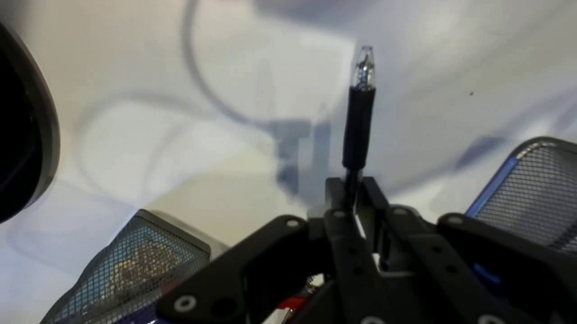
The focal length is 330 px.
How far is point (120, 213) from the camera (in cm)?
26.2
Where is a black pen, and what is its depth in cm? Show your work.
Pixel: (361, 90)
Edge pixels: (345, 126), (370, 129)
Apparent span = sqrt((370 - 345)^2 + (129 - 126)^2) = 25 px
True span: about 1.1 cm
Depth = focal length * true span / apparent span = 330 * 1.1 / 25 = 14.5 cm
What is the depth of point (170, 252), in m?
0.253
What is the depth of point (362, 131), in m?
0.149
